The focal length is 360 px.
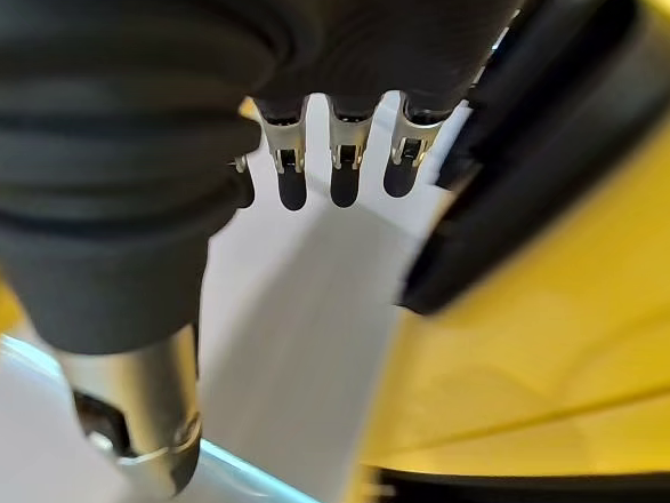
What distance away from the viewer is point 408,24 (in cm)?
6.9

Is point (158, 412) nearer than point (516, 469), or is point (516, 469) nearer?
point (158, 412)

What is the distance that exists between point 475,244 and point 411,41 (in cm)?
20.9

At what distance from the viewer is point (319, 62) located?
0.248 feet

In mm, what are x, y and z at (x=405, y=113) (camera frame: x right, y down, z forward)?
(25, -50, 133)

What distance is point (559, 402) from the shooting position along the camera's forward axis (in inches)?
6.56

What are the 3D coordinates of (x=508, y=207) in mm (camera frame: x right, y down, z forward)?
(116, -29, 246)

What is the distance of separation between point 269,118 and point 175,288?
0.344 ft

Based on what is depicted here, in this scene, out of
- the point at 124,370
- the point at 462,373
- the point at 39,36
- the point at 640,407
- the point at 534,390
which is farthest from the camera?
the point at 462,373

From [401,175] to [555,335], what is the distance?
118 mm

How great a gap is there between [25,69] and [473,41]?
76mm

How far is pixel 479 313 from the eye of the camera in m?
0.24

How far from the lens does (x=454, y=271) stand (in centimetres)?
27.2

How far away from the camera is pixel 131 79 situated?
4.4 cm

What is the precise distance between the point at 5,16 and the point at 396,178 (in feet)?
0.48

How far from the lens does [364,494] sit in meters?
0.20

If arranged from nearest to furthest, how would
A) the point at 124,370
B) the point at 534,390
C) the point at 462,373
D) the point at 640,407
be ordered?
the point at 124,370 < the point at 640,407 < the point at 534,390 < the point at 462,373

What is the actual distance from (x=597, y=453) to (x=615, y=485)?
0.02 metres

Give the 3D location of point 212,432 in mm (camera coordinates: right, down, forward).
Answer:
(-159, 236, 459)

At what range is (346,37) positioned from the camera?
0.07 metres

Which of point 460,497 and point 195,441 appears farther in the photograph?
point 460,497

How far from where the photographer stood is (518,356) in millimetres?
198

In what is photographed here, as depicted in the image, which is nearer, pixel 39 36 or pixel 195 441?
pixel 39 36
